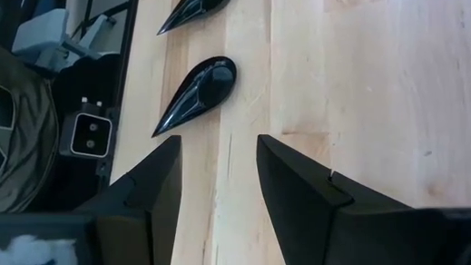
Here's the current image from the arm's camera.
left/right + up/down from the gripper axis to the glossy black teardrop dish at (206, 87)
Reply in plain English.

To line the gripper up with the glossy black teardrop dish at (206, 87) in its own frame, it should move 0.4 cm left and 2.6 cm down.

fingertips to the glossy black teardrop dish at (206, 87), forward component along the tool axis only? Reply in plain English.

For the fingertips to be even with the glossy black teardrop dish at (206, 87), the arm must advance 15.4 cm.

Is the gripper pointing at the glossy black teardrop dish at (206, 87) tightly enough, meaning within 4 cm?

Yes.

